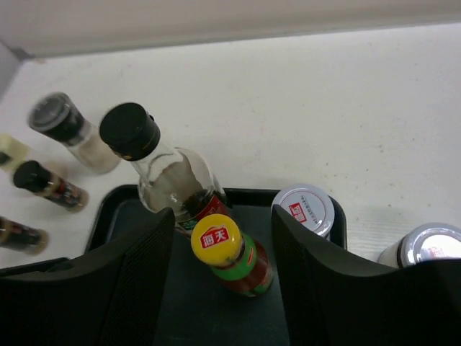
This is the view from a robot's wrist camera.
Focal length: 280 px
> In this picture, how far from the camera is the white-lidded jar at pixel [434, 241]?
0.244m
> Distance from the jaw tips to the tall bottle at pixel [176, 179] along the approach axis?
0.053m
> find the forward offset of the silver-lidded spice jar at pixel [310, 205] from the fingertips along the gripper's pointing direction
0.077m
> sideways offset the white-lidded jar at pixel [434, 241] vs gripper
right 0.182m
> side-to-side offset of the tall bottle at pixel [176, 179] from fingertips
left 0.036m
